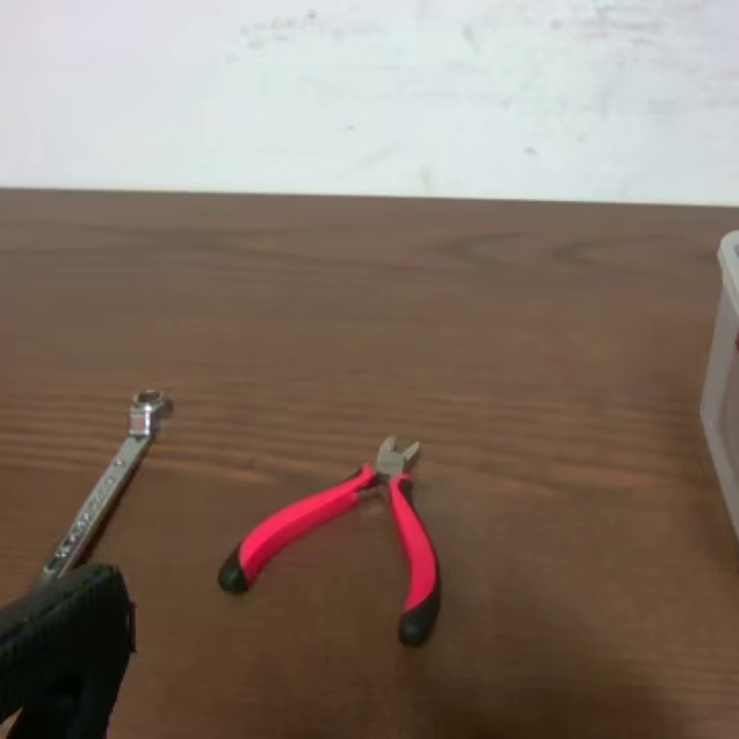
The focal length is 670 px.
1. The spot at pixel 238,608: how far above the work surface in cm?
0.0 centimetres
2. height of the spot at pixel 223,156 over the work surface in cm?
3.5 centimetres
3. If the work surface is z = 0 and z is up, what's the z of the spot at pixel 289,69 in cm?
10.7 centimetres
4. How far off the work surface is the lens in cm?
23.0 centimetres
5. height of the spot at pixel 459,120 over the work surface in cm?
7.1 centimetres
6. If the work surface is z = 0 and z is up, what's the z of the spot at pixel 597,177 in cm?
2.9 centimetres
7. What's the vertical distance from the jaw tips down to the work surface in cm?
14.6 centimetres
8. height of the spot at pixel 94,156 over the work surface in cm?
3.1 centimetres
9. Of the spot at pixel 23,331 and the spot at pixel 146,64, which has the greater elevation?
the spot at pixel 146,64
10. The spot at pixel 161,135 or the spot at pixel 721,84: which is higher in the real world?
the spot at pixel 721,84
